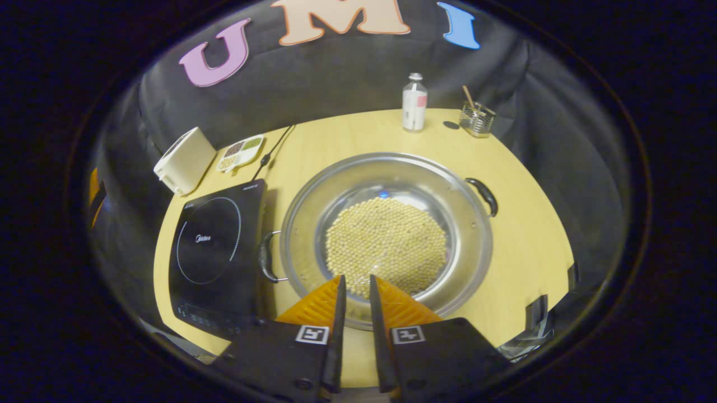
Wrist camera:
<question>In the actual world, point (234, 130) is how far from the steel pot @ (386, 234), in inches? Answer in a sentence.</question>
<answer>Between point (234, 130) and the steel pot @ (386, 234), the distance is 25.1 in.</answer>
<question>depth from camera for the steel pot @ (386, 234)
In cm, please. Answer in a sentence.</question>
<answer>From the viewpoint of this photo, the steel pot @ (386, 234) is 28.3 cm away.</answer>
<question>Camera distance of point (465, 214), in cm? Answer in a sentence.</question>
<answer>Measured from the camera, point (465, 214) is 23.9 cm away.</answer>
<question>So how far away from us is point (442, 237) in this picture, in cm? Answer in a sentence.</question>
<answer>Measured from the camera, point (442, 237) is 25.9 cm away.</answer>
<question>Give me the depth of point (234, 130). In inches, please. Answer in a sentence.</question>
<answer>The z-distance from the camera to point (234, 130) is 18.8 in.</answer>
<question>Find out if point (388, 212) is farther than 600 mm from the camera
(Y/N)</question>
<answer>N</answer>
